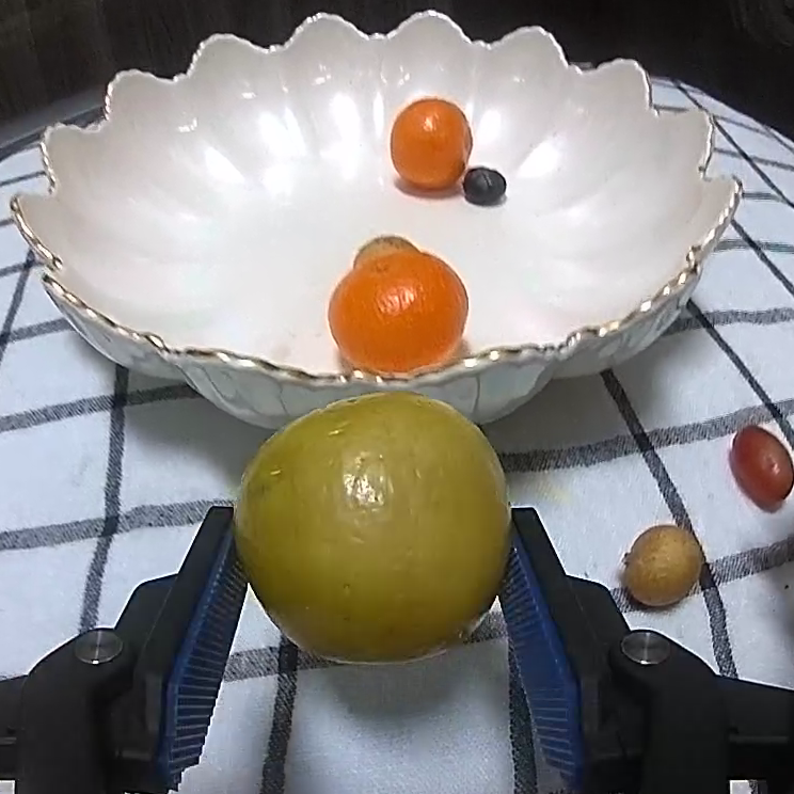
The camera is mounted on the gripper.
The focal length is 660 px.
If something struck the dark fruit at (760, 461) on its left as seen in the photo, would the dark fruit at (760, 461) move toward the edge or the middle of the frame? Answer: the edge
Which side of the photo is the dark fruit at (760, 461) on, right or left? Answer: right
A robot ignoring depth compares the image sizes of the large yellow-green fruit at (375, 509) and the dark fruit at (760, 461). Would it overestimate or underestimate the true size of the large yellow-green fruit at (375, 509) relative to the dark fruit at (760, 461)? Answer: overestimate
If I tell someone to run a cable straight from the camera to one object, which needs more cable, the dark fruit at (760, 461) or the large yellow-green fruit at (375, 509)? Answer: the dark fruit
